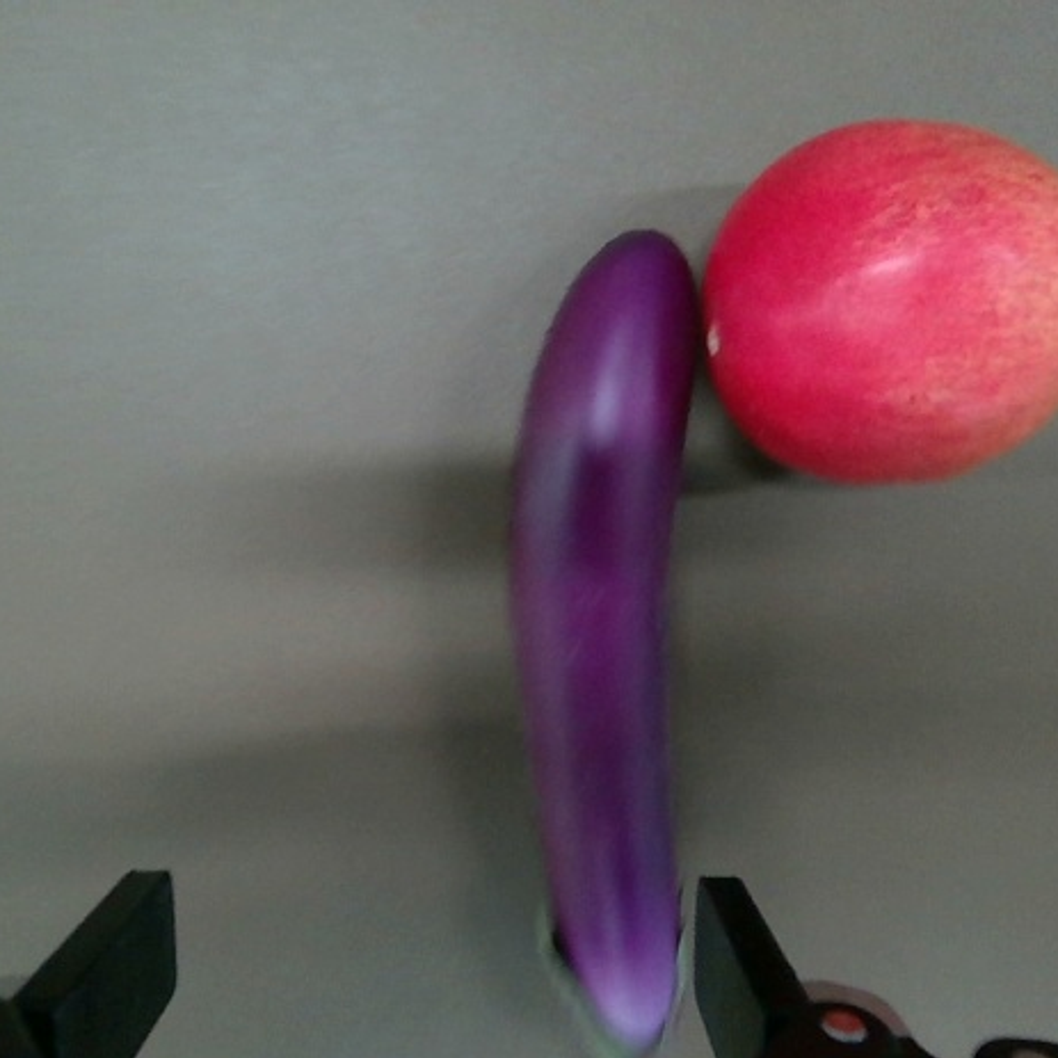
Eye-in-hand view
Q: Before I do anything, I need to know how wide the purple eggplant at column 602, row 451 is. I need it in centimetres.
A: 3.8 centimetres, roughly.
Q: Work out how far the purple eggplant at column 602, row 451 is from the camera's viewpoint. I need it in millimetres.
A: 203 millimetres, roughly.
